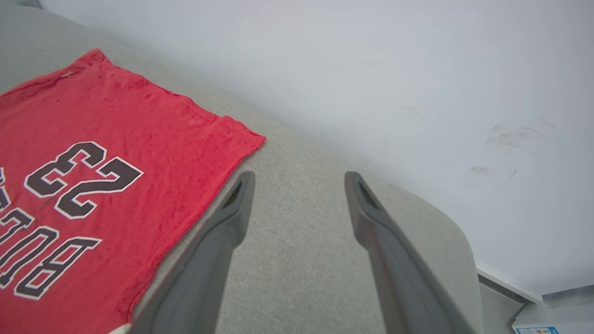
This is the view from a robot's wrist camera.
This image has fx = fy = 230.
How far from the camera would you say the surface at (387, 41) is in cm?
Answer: 39.4
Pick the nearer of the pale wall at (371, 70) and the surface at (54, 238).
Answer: surface at (54, 238)
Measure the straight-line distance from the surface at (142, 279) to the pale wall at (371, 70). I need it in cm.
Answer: 47.4
